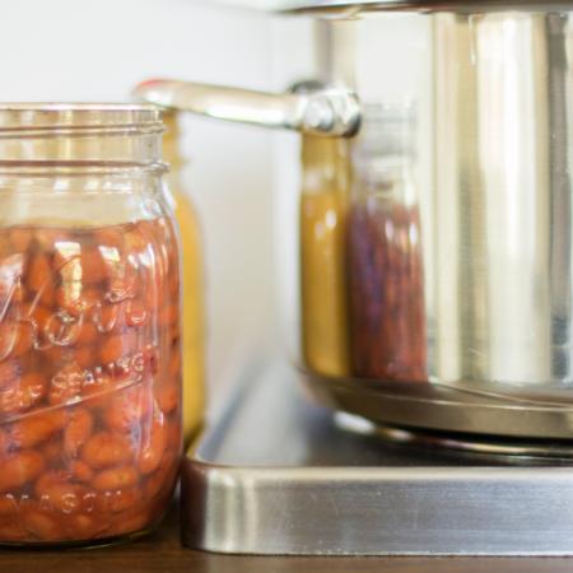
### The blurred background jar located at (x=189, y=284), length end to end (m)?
Roughly 0.119 meters at its longest.

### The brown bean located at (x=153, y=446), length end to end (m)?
Roughly 0.019 meters at its longest.

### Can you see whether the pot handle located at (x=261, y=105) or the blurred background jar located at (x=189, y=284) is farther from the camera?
That's the blurred background jar.

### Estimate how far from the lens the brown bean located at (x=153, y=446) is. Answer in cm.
59.2 centimeters or so.

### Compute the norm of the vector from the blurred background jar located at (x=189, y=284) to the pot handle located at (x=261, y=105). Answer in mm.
Close to 114 millimeters.

